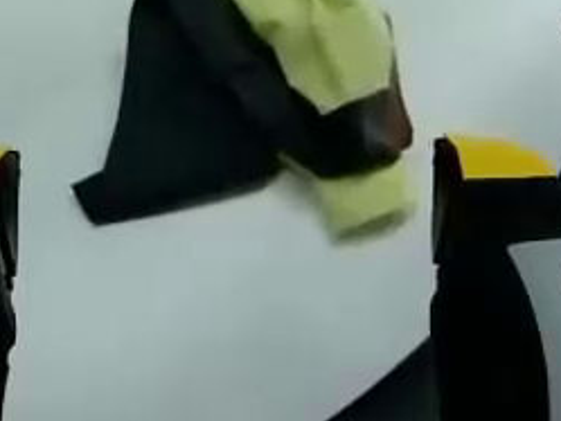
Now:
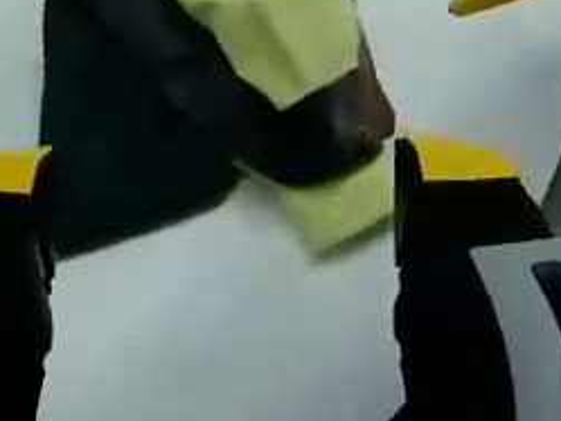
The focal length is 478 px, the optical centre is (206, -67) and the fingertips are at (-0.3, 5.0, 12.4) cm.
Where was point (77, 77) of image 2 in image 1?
[154, 74]
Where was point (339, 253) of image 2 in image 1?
[356, 236]
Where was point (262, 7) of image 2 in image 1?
[318, 31]
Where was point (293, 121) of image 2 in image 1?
[330, 125]
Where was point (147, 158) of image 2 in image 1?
[208, 144]
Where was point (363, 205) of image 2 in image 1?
[379, 199]
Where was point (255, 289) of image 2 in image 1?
[285, 259]
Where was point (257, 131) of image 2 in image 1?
[304, 130]
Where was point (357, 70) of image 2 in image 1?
[386, 90]
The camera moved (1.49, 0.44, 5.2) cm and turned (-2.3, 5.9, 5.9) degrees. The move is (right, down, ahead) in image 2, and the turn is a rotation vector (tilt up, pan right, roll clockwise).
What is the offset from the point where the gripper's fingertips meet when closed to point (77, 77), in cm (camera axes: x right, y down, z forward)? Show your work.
In image 1: (154, 74)
Lens distortion: too large to triangulate
Depth by eye ≈ 24.5 cm
Right of the camera ≈ -7.0 cm
Down from the camera ≈ 7.8 cm
Offset = (right, down, depth) - fingertips = (-7.0, 7.8, 24.5) - (-0.3, 5.0, 12.4) = (-6.7, 2.8, 12.1) cm
Is that point where the fingertips would close? no
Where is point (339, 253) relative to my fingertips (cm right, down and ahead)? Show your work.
In image 1: (356, 236)
Lens distortion: noticeable, but triangulation still works here
With the camera's turn undone = (356, 236) rotated by (2.3, -5.9, -5.9) degrees = (328, 188)
Shift in y = 188 - 253 = -65 px
Pixels from centre = 188 - (-67) = 255 px
Depth = (focal length * move down - pixels from centre * move ahead) / shift = (478 * 0.44 - 255 * 5.2) / (-65) = (210.32 - 1326) / (-65) = -1115.68 / (-65) = 17.2 cm
Right of the camera ≈ 5.9 cm
Down from the camera ≈ 14.2 cm
Offset = (right, down, depth) - fingertips = (5.9, 14.2, 17.2) - (-0.3, 5.0, 12.4) = (6.2, 9.2, 4.8) cm
Is that point where the fingertips would close? no
